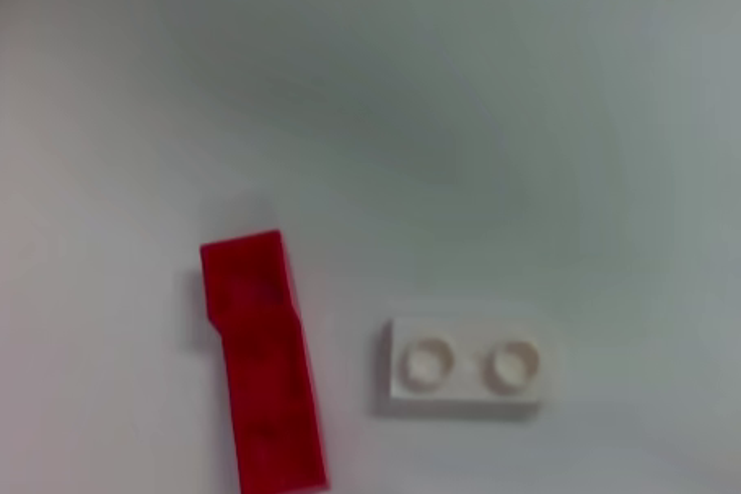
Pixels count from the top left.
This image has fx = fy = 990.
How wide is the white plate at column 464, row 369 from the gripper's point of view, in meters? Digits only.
0.015
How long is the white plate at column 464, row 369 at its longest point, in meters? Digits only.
0.030
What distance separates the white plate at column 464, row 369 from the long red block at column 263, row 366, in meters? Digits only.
0.038
